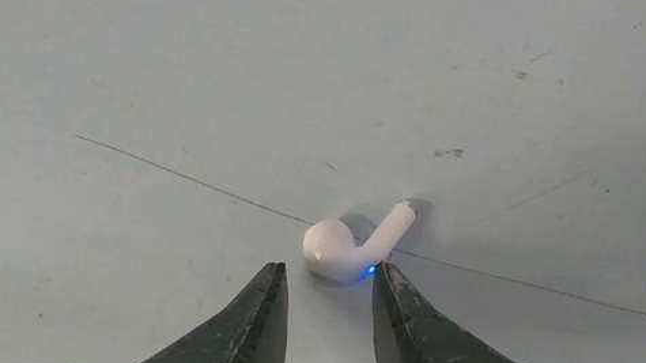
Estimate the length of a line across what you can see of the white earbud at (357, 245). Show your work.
Actual size ≈ 2.7 cm
Edges: (304, 260), (403, 234)
Apparent size = sqrt((403 - 304)^2 + (260 - 234)^2) = 102 px
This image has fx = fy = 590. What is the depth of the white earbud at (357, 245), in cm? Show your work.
Depth = focal length * actual size / apparent size = 590 * 2.7 / 102 = 15.6 cm
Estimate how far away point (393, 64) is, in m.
0.145
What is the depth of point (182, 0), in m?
0.137
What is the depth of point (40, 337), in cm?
16.1
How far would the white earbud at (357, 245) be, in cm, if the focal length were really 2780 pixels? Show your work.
Depth = focal length * actual size / apparent size = 2780 * 2.7 / 102 = 73.6 cm
